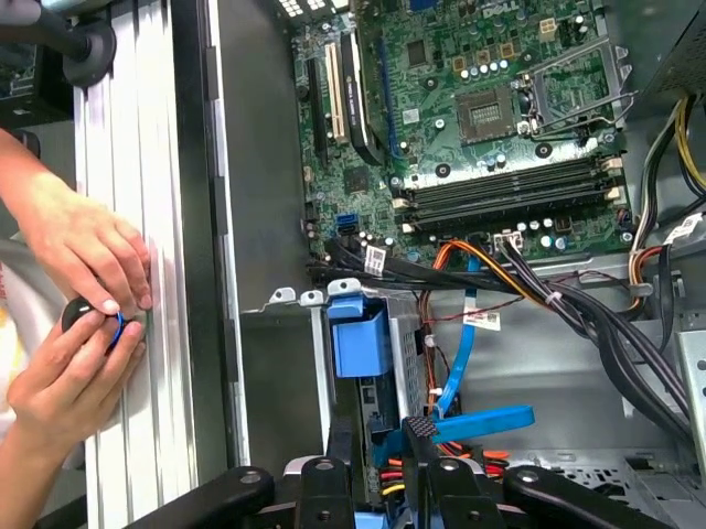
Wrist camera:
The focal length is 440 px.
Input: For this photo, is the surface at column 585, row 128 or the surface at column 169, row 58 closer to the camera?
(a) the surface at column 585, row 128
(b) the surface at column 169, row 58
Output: a
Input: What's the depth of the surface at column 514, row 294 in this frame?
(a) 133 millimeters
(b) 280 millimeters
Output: b
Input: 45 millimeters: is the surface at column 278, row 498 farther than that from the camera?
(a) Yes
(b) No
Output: a
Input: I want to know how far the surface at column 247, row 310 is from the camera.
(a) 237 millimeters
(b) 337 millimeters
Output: a
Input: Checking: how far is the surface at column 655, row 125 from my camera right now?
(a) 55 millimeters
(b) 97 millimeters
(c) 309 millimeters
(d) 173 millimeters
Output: c
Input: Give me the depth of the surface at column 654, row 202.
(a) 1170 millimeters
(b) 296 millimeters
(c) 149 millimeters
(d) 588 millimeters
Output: b
